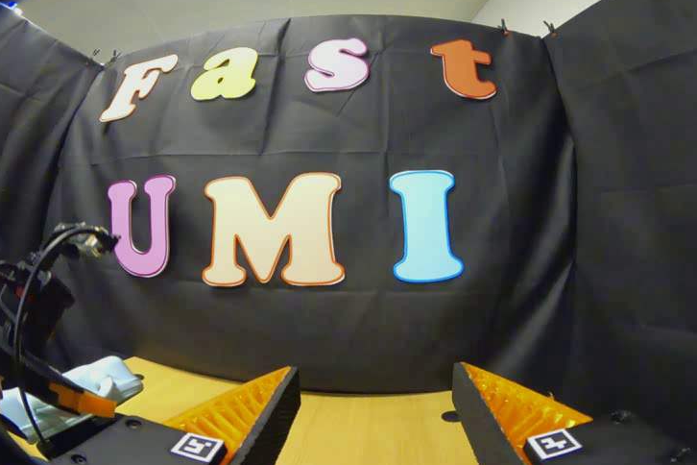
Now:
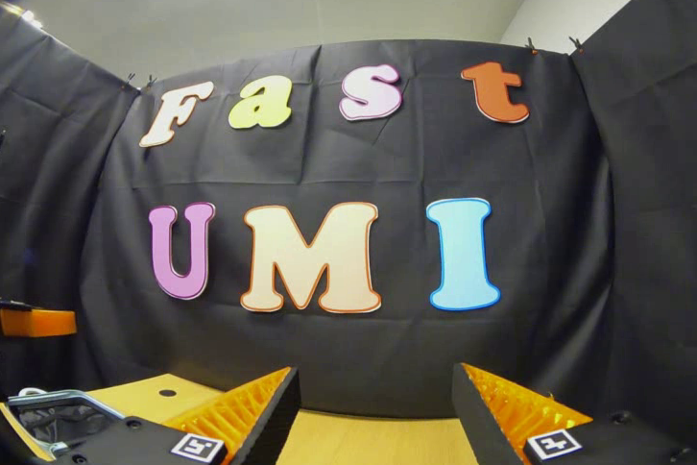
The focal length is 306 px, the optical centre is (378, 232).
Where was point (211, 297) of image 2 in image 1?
[172, 273]
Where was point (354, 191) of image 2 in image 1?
[317, 162]
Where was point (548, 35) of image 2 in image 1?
[523, 18]
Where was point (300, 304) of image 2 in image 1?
[262, 277]
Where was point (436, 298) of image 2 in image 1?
[399, 270]
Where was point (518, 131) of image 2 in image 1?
[485, 107]
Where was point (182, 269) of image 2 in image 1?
[143, 245]
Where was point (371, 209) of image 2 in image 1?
[333, 180]
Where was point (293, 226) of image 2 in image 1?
[254, 197]
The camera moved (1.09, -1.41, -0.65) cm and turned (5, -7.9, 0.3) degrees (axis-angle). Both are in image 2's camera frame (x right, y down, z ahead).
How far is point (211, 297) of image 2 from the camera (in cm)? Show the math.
Same point in image 1: (172, 273)
Lens distortion: too large to triangulate
Depth by eye ≈ 72.3 cm
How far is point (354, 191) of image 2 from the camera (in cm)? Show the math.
Same point in image 1: (317, 162)
Lens distortion: too large to triangulate
Depth by eye ≈ 77.3 cm
